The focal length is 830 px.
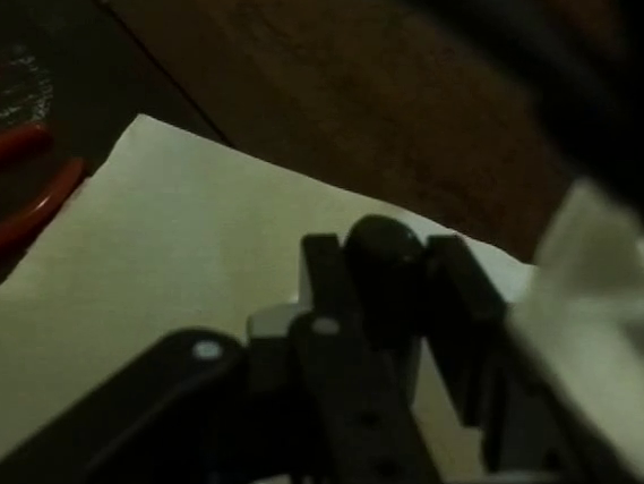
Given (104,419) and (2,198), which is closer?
(104,419)

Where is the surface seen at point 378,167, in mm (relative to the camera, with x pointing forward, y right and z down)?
(375, 25, -34)

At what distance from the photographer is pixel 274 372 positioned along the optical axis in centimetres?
12.6

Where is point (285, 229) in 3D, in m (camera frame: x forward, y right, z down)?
(0.353, -0.016, -0.005)

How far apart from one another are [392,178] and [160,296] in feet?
0.376

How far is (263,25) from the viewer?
0.409m

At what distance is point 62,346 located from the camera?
0.326m

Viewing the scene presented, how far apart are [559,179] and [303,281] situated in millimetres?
249

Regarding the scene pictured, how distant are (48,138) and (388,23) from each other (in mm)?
176

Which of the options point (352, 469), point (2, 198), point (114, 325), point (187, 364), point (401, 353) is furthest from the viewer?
point (2, 198)

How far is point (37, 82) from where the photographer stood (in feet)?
1.263

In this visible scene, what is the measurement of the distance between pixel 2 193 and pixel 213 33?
0.129 metres

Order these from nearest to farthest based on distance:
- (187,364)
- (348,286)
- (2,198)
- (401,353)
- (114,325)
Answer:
(187,364) → (348,286) → (401,353) → (114,325) → (2,198)

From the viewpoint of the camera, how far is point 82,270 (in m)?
0.341

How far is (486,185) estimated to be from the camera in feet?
1.227

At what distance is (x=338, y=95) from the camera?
391 mm

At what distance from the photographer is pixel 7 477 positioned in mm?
90

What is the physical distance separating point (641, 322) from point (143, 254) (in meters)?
0.248

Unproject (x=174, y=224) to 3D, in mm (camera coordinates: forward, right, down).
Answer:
(352, -63, -7)

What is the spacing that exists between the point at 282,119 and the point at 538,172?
0.382ft

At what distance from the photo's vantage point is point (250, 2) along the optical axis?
41.6 centimetres

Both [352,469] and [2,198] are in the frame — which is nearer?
[352,469]

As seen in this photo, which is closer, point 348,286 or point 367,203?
point 348,286
